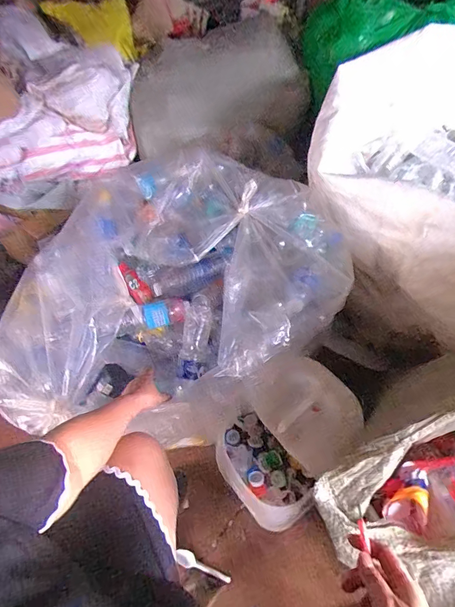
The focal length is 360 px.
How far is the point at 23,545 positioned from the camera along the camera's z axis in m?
0.275

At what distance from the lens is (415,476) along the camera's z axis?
1.641 ft

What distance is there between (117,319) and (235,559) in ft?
2.147

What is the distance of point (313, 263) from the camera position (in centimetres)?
79.3

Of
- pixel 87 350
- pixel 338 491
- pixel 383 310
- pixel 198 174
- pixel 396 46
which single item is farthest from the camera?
pixel 396 46

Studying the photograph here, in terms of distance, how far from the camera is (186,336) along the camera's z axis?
806 millimetres

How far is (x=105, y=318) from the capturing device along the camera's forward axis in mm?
811

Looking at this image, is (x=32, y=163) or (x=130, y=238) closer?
(x=130, y=238)

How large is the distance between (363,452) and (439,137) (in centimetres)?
121.7

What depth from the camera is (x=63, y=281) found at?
0.921 m

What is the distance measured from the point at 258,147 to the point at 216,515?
1.241m

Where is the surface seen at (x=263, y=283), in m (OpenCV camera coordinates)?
(0.078, -0.042, 0.789)

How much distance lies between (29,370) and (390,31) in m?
1.589

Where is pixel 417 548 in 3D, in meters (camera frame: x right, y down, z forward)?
(0.231, 0.298, 0.443)

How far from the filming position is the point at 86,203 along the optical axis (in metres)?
1.017

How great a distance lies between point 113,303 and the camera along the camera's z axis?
2.663ft

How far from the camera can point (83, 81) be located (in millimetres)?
1268

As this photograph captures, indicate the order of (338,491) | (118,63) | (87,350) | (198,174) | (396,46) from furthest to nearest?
(118,63) > (396,46) > (198,174) > (87,350) > (338,491)

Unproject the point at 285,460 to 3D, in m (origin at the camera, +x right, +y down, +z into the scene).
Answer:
(0.128, 0.344, 0.799)

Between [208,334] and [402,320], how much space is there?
0.593 meters

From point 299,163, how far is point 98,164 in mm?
761

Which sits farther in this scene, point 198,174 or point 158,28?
point 158,28
